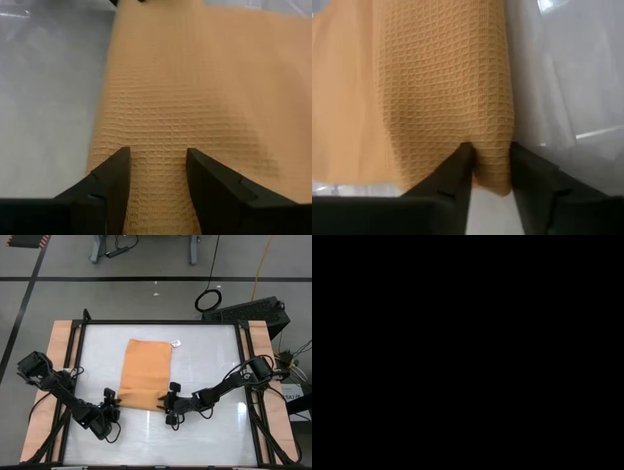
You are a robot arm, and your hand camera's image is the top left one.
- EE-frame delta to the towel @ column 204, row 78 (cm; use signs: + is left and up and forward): [-3.5, +2.9, +5.6]
